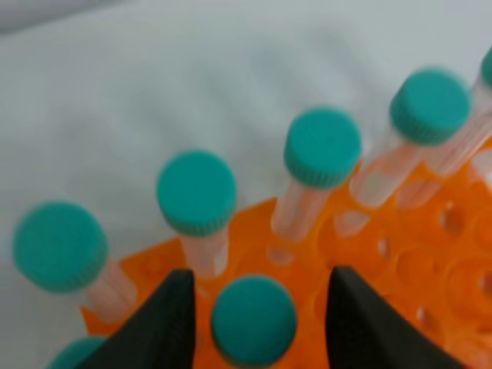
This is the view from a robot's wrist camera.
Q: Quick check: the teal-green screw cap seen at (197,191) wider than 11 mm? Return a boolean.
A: true
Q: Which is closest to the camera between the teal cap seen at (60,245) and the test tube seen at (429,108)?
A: the teal cap
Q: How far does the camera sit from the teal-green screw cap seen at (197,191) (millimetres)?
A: 139 mm
